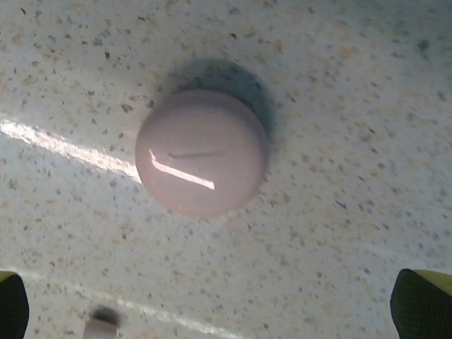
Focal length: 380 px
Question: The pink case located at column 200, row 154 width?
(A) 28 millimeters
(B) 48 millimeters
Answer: B

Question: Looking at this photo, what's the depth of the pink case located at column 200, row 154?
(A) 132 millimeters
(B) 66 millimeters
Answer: A

